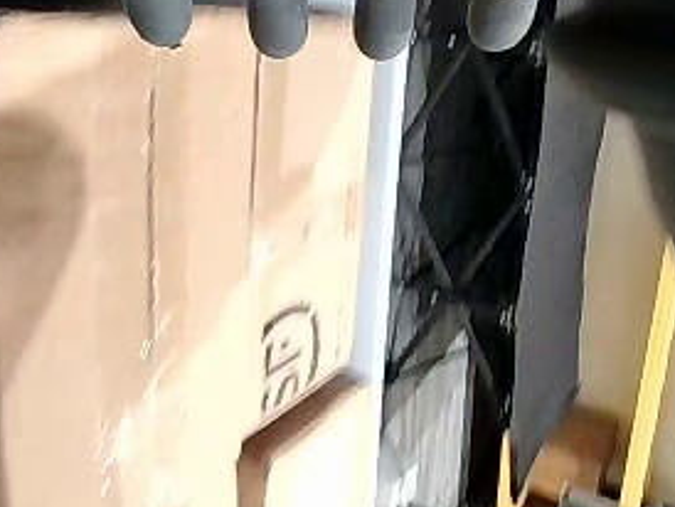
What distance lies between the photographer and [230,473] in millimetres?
426

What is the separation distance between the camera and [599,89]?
62 mm

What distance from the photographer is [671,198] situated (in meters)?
0.06

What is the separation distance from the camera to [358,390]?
51.4 cm

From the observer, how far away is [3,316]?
0.826 feet

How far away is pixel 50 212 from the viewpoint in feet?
0.83

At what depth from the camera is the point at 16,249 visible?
248 mm

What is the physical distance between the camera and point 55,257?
263 millimetres
